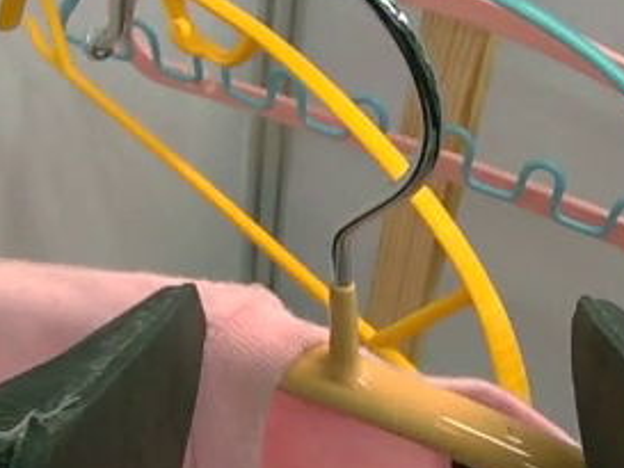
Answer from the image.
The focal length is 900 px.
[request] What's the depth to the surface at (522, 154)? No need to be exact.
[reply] 27in
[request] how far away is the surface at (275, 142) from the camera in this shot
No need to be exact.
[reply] 34in
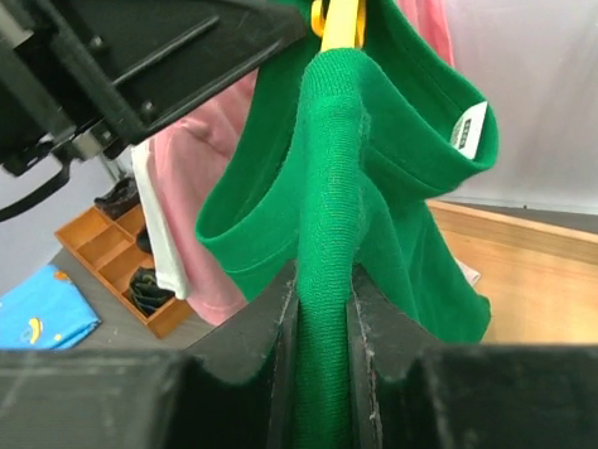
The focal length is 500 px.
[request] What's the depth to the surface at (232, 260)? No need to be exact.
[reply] 8in
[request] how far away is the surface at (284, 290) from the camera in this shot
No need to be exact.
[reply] 5in
